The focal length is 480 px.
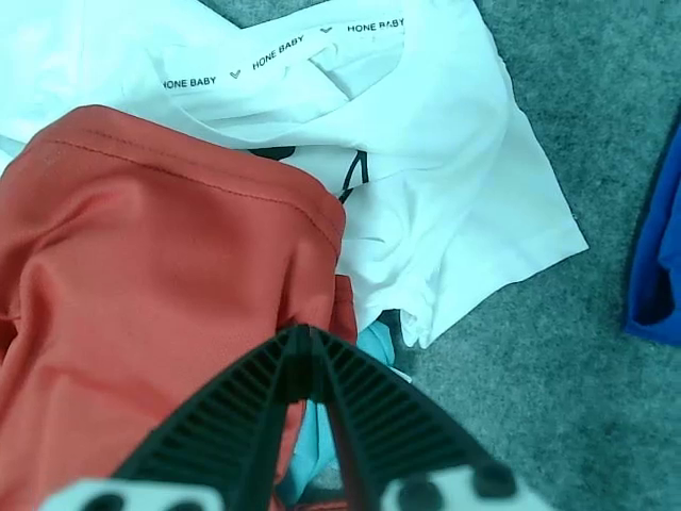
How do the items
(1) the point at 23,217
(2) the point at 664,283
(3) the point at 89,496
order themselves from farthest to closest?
(2) the point at 664,283
(1) the point at 23,217
(3) the point at 89,496

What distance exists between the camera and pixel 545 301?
24.1cm

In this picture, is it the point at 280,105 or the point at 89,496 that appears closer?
the point at 89,496

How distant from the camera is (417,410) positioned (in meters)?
0.093

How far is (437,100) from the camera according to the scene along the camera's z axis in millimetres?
223

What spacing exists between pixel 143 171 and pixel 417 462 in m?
0.154

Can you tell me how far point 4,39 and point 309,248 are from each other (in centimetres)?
19.9

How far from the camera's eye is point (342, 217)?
19.2cm

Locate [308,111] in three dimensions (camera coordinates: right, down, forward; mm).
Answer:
(-16, -70, 230)

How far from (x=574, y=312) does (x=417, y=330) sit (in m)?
0.082

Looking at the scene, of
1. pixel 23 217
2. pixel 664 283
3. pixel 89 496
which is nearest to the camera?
pixel 89 496

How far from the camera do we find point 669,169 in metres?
0.230

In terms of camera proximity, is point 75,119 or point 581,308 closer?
point 75,119

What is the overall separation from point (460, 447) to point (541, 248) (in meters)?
0.174

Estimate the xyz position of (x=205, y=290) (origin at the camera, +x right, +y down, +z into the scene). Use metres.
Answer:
(-0.048, 0.011, 0.171)

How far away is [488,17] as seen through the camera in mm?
233

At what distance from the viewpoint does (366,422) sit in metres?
0.092

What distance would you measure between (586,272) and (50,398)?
254 mm

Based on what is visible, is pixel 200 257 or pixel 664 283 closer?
pixel 200 257

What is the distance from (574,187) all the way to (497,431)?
0.422 ft

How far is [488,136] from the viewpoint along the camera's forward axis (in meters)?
0.223

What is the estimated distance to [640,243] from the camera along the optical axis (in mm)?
231

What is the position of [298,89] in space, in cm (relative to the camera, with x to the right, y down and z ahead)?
(-2.0, -8.0, 22.8)
